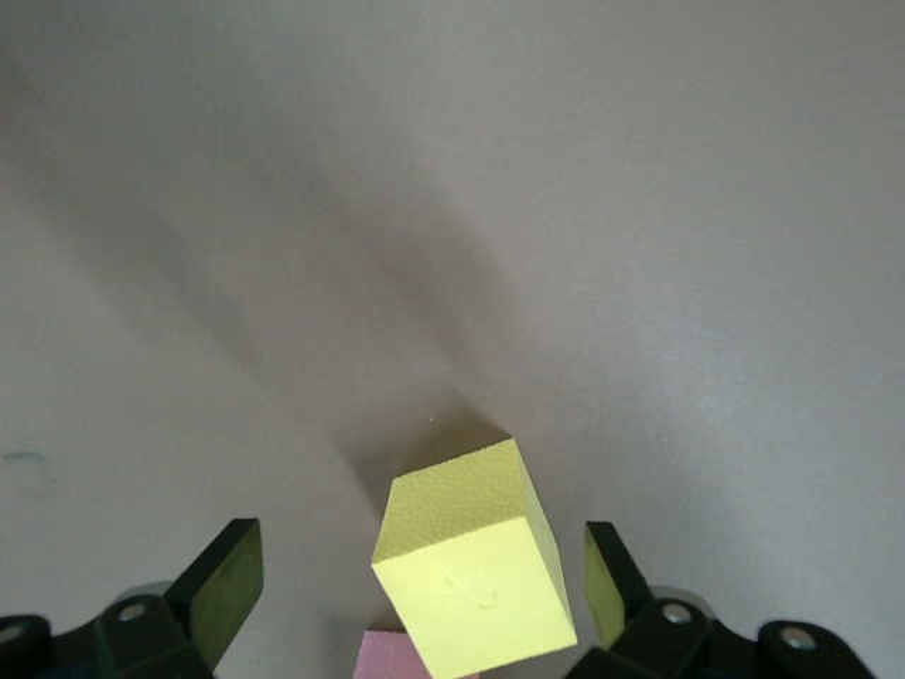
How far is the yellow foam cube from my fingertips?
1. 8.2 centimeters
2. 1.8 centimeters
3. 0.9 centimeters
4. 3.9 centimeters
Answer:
4. 3.9 centimeters
